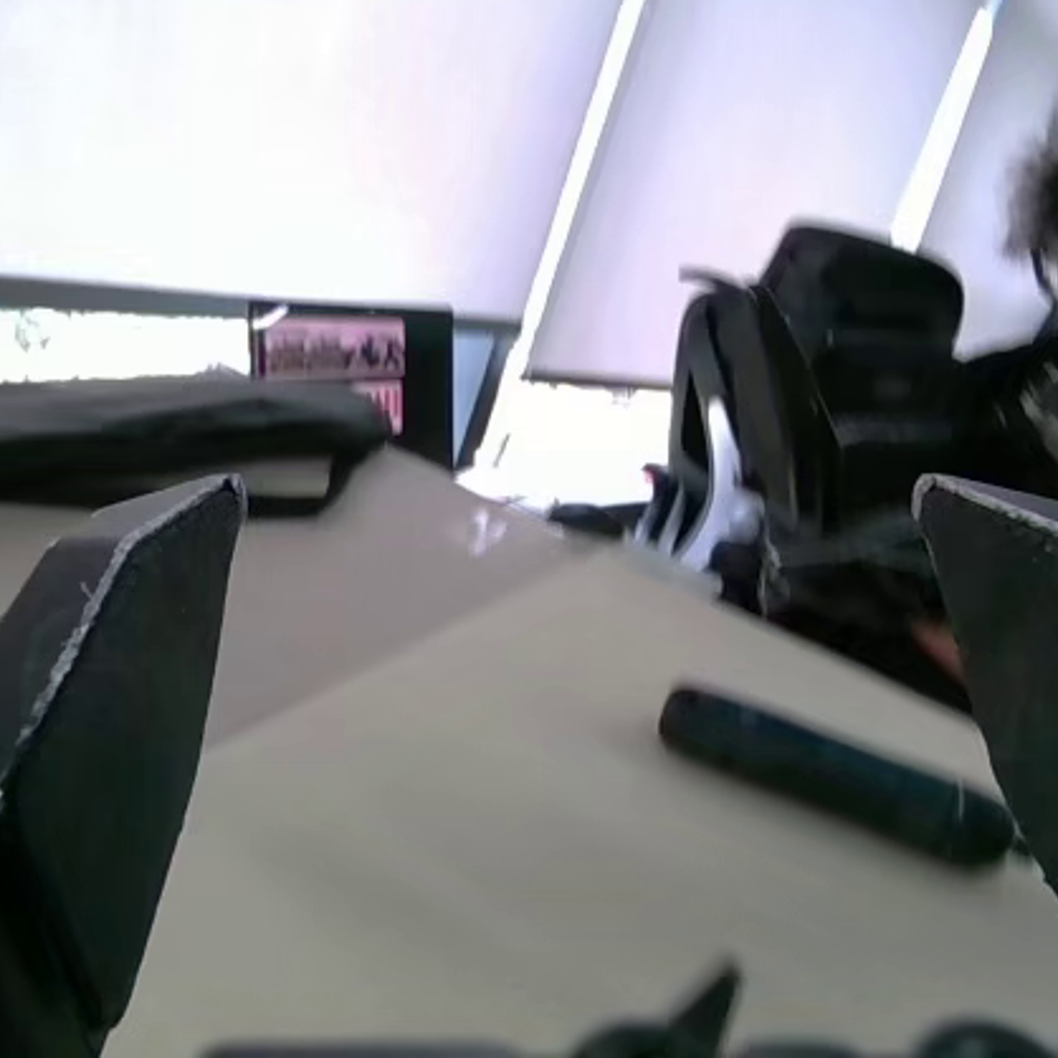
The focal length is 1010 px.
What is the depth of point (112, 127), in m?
0.85
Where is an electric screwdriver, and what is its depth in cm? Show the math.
Location: (836, 773)
Edge pixels: (823, 811), (851, 743)
Span in pixels = sqrt((851 - 823)^2 + (811 - 743)^2) = 74 px
True span ≈ 3.5 cm
Distance = focal length * true span / span in pixels = 1010 * 3.5 / 74 = 47.8 cm
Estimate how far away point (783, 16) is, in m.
1.42
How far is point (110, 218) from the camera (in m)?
0.87
